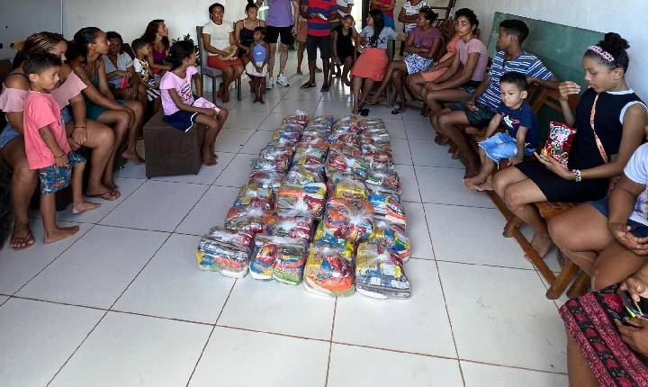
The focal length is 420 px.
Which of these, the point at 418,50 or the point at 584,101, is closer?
the point at 584,101

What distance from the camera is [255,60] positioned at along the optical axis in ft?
15.8

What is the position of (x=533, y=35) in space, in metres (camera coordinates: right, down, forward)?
(1.69, -1.28, 3.40)

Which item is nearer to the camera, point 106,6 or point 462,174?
point 462,174

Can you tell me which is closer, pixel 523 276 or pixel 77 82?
pixel 523 276

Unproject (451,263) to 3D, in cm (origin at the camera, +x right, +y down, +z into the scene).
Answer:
(67, 36, 221)

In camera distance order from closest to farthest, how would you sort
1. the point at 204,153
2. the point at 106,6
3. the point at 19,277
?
the point at 19,277, the point at 204,153, the point at 106,6

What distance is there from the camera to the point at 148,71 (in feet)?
12.5

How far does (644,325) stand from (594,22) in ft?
6.71

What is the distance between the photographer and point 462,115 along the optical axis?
10.6 feet

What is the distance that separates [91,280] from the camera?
199 cm

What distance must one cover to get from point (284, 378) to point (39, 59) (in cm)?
183

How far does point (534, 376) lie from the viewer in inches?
62.3

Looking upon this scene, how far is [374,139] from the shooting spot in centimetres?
350

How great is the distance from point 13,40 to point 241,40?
2.26 meters

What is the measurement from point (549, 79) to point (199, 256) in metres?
2.57

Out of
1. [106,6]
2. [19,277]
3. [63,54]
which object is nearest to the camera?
[19,277]

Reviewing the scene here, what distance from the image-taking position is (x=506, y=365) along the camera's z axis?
162 centimetres

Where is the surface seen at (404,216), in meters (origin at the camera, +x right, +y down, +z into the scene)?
(0.46, 0.13, 2.39)

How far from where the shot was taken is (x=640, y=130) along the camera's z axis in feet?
6.19

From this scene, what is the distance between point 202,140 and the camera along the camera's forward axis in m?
3.24

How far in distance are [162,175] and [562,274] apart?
257 cm

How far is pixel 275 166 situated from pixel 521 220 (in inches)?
61.2
